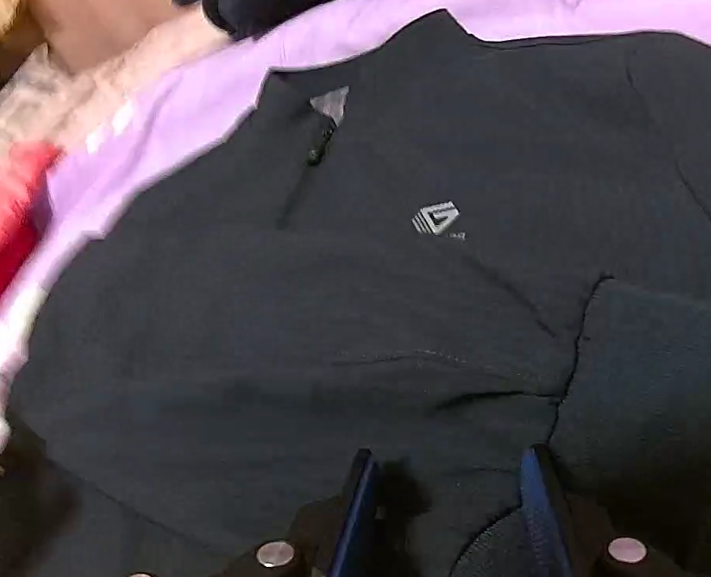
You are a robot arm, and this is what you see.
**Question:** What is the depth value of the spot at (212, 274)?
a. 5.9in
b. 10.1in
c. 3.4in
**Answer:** b.

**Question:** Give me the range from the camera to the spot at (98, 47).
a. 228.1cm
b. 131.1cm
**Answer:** b.

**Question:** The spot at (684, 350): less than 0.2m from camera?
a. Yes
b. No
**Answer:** a.

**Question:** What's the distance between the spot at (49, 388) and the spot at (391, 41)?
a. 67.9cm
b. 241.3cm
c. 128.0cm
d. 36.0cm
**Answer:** d.

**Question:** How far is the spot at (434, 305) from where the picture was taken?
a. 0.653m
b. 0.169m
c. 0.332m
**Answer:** b.

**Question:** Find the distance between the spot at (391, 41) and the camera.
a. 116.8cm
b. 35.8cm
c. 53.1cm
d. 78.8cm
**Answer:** b.

